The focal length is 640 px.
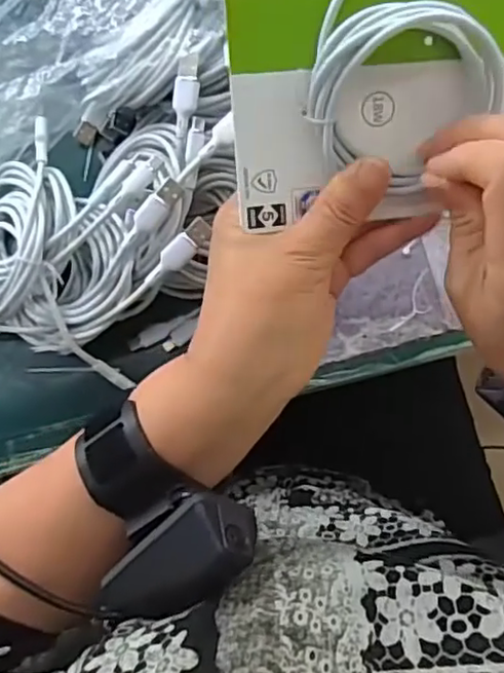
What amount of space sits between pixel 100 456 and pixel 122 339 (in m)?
0.148

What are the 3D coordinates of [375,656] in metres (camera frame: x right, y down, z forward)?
(0.048, 0.120, 0.260)

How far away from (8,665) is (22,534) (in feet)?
0.168

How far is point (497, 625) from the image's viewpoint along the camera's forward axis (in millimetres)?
257

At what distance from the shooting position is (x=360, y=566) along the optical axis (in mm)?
285

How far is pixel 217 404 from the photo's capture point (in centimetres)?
27.3

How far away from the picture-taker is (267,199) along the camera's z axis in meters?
0.274

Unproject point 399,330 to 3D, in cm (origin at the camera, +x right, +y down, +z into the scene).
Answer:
(9.8, -0.6, 42.3)

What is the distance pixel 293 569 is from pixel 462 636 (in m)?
0.071

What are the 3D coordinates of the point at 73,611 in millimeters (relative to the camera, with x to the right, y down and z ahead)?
(-80, 122, 312)

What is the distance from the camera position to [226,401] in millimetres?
274

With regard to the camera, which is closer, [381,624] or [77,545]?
[381,624]

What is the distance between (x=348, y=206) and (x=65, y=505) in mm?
191

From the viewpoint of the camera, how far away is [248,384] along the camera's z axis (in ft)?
0.896

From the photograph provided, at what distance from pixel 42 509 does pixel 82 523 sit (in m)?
0.020

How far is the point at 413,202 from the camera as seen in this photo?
293mm

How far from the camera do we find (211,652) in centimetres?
24.0

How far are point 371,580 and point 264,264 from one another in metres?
0.139

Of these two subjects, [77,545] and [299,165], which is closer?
[299,165]

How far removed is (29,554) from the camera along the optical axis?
1.019 ft
